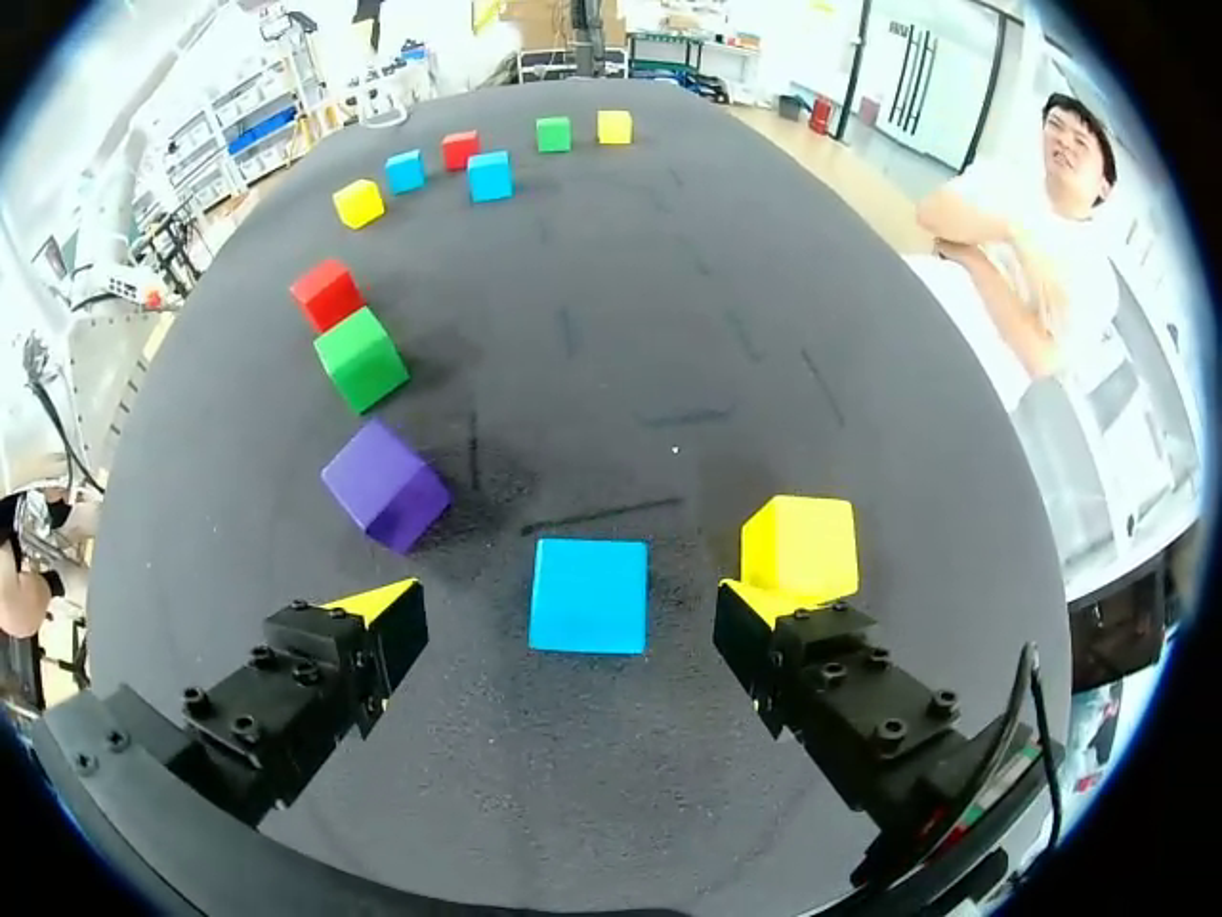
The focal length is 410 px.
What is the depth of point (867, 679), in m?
0.050
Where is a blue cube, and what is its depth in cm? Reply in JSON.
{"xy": [587, 597], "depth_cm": 10.2}
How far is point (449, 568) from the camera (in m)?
0.131
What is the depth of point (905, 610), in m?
0.115
